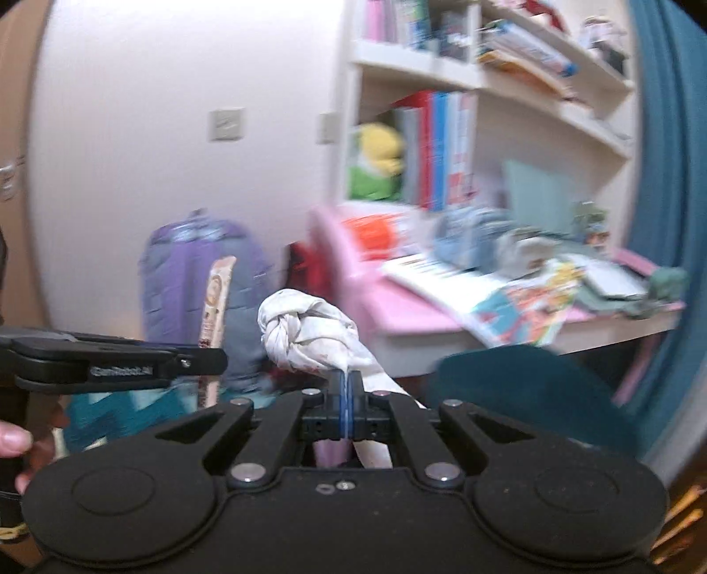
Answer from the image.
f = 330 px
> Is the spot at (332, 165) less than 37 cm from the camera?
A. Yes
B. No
B
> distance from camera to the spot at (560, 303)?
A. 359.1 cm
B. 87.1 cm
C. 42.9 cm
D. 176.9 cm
C
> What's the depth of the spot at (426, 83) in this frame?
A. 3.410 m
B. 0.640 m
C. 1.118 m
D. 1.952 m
B
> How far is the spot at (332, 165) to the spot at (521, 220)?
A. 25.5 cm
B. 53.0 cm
B
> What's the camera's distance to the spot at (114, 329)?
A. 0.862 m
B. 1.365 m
A
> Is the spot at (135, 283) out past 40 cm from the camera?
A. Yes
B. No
A
